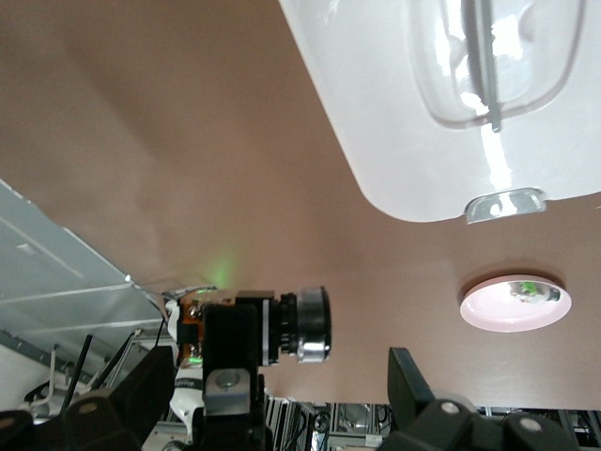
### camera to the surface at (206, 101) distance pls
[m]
0.461

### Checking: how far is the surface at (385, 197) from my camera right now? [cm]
34.1

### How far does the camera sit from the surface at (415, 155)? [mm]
303

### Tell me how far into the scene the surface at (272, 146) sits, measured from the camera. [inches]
19.7

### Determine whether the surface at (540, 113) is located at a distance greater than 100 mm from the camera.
yes

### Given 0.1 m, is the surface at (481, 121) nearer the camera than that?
no

